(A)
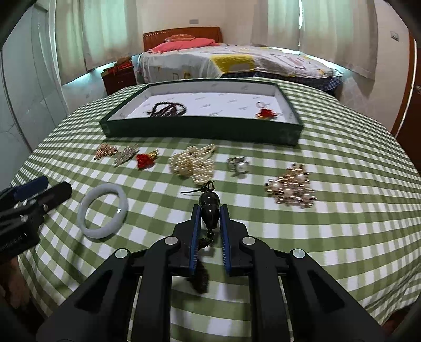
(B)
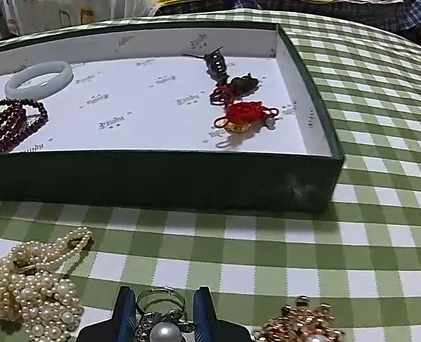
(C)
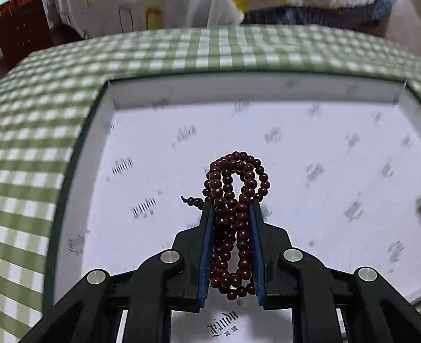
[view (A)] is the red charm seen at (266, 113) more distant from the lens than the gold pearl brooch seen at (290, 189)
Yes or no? Yes
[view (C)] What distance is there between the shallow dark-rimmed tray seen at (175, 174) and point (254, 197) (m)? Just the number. 0.073
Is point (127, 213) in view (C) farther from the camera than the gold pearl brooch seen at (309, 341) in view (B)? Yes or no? Yes
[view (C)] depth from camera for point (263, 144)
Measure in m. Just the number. 0.195
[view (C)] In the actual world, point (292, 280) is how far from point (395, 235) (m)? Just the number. 0.134
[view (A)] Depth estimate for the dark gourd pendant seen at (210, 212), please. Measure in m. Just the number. 0.114
